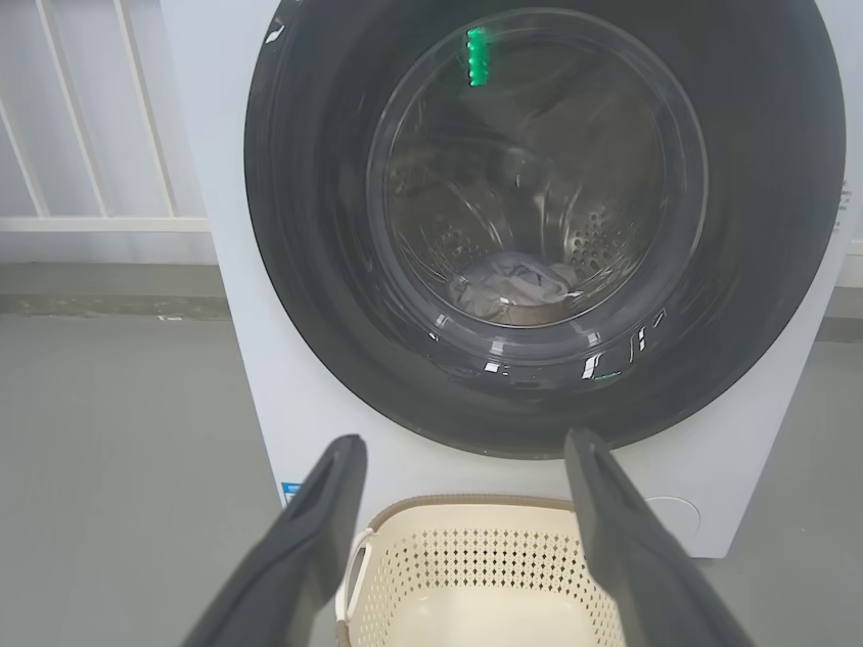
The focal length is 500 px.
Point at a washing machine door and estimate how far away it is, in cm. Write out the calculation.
Position in the image: (317, 203)
Opposite edges: (254, 229), (829, 229)
Size in pixels = 829 - 254 = 575 px
Real size ≈ 46.0 cm
Distance from the camera = focal length · real size / size in pixels = 500 · 46.0 / 575 = 40.0 cm
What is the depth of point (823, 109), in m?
0.345
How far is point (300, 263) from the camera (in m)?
0.425
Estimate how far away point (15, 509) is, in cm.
68.8
